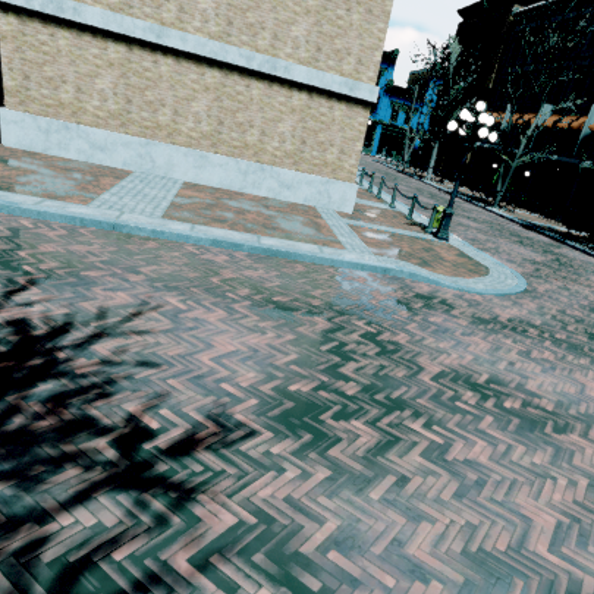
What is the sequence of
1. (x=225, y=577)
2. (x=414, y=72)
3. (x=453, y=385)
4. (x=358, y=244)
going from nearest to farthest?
(x=225, y=577), (x=453, y=385), (x=358, y=244), (x=414, y=72)

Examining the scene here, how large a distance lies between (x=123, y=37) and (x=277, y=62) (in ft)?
12.3

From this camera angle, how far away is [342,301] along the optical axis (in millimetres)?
7501

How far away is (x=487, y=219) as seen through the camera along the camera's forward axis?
75.7 ft

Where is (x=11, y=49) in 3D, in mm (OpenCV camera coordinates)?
(-6707, -5765, 13029)

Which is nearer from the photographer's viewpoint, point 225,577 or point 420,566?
point 225,577

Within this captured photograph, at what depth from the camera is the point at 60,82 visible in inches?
525

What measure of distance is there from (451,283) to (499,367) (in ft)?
12.0

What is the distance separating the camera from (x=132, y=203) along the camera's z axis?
34.0ft

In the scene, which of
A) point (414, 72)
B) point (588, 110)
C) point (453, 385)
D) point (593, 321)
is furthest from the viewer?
point (414, 72)

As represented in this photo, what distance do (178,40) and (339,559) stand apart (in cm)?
1343

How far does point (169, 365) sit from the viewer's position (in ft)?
15.6

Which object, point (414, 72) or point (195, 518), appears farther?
point (414, 72)

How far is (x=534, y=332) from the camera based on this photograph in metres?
7.83

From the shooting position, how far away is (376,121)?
5935 cm

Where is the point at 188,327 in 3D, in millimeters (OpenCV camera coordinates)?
(-1234, 392, 5635)

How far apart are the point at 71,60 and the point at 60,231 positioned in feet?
23.3

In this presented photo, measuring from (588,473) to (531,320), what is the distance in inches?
191

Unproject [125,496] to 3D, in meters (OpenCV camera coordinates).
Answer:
(-1.12, 1.32, 3.08)

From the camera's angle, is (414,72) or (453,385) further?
(414,72)

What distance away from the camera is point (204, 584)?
99.7 inches

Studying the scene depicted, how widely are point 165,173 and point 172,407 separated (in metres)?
11.2

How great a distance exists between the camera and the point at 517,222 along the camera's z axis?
78.4ft
